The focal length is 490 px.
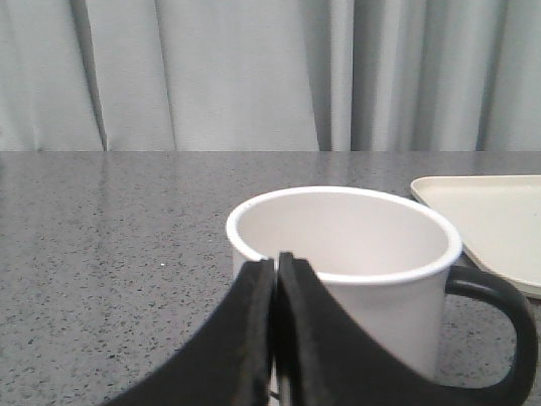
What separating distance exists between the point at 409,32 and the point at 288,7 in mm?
165

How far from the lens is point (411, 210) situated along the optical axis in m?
0.228

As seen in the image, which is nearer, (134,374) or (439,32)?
(134,374)

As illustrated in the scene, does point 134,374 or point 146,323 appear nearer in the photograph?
point 134,374

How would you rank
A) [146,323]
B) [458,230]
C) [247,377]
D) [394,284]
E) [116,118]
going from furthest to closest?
[116,118] > [458,230] > [146,323] > [394,284] > [247,377]

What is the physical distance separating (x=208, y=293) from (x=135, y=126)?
373 mm

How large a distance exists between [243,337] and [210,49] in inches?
22.42

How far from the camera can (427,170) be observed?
1.886 ft

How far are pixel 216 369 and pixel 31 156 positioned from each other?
0.621 m

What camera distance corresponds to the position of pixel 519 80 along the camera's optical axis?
0.653 meters

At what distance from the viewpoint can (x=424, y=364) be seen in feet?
0.621

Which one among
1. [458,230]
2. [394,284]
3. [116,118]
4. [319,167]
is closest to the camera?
[394,284]

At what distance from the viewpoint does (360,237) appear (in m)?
0.246

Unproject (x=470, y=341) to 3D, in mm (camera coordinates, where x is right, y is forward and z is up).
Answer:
(109, 275, -75)

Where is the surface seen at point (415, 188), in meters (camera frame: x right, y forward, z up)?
(0.140, 0.475, 0.014)

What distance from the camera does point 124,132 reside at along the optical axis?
24.94 inches

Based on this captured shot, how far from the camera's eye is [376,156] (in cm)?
62.9

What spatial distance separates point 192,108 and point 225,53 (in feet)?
0.266

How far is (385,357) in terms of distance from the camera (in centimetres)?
7.6

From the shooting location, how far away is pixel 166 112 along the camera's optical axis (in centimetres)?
62.8

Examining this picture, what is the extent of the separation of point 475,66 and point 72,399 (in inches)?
23.44

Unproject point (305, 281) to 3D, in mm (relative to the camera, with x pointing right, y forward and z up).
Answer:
(8, 106, -17)

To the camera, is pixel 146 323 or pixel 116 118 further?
pixel 116 118
